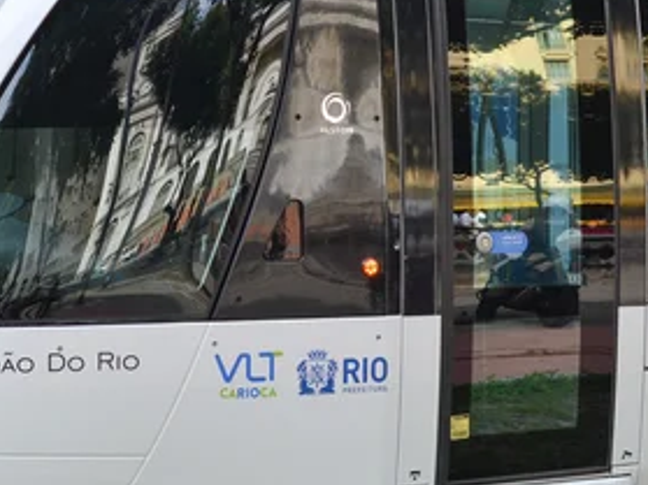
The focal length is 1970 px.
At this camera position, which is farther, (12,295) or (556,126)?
(556,126)

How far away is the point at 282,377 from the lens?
7.67 m

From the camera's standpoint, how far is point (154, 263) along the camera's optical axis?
7486mm

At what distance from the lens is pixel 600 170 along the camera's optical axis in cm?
868

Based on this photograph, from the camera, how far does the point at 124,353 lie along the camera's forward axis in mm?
7387

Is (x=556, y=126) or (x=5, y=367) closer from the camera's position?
(x=5, y=367)

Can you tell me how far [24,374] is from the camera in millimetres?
7265

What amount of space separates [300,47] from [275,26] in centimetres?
13

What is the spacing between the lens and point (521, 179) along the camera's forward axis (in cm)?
842

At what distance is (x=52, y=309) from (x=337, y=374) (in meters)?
1.20

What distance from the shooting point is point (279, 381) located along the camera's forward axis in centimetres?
767

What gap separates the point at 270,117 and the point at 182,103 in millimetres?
367

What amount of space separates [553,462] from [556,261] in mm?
862

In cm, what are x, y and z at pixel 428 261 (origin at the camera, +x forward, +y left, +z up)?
(802, -42, -8)

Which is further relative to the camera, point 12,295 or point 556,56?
point 556,56

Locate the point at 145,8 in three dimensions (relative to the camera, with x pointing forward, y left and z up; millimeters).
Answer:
(7567, 689, 904)

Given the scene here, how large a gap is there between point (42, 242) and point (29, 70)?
646mm

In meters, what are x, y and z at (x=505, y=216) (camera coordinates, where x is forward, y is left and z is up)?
(8.35, -0.76, 0.11)

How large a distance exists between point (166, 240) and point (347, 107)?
37.5 inches

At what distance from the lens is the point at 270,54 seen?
7765 millimetres

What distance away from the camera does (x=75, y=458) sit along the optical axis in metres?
7.35
